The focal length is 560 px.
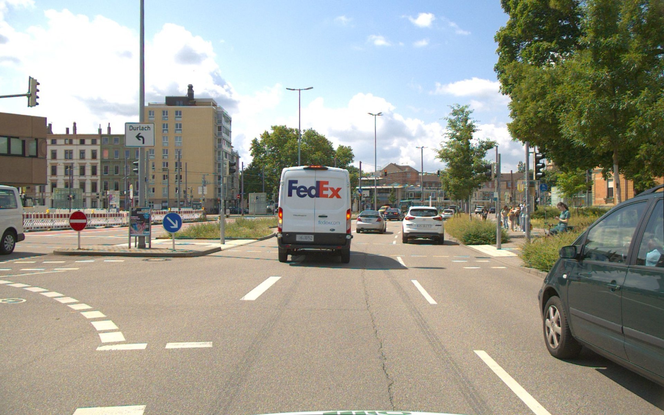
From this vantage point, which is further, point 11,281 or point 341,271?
point 341,271

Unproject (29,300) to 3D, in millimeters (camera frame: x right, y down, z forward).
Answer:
(-4801, 1436, 8708)

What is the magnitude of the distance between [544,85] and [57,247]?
21.3 m

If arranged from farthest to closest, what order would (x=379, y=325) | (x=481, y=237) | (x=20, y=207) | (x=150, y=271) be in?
(x=481, y=237) > (x=20, y=207) > (x=150, y=271) > (x=379, y=325)

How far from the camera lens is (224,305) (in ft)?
28.3

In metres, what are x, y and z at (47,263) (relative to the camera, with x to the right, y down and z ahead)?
(-7.52, 1.46, 14.49)

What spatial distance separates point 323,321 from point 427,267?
750 centimetres

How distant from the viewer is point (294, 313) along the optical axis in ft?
26.8

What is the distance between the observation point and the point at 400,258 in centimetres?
1739

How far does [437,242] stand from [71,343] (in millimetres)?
21192

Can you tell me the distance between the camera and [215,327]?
702 centimetres

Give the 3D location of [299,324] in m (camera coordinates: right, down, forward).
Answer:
(-0.50, 1.50, 7.33)

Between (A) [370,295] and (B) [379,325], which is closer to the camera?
(B) [379,325]

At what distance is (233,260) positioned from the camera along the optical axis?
1579cm

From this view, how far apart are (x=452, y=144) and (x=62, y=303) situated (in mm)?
24082

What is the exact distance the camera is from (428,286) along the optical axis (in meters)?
11.3

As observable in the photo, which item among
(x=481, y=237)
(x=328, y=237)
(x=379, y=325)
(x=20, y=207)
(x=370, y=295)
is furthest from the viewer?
(x=481, y=237)

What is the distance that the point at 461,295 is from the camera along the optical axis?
10.1 metres

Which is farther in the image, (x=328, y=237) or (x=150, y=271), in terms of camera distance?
(x=328, y=237)

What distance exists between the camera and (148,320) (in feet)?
24.4

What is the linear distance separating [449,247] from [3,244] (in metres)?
15.5

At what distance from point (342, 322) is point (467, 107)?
24.3 metres

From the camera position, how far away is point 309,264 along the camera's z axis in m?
15.1
